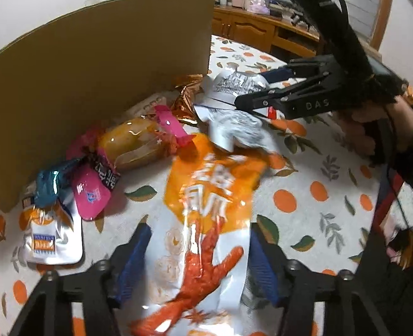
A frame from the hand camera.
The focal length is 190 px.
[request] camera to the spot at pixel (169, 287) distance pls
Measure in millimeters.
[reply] about 99 millimeters
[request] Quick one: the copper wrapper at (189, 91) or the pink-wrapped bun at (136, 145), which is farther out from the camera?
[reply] the copper wrapper
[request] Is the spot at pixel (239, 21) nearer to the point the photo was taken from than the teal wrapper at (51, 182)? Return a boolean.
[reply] false
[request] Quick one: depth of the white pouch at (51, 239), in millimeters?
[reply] about 98 millimeters
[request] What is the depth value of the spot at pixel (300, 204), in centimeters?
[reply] about 14.3 centimeters
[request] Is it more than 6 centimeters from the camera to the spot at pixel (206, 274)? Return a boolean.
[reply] true
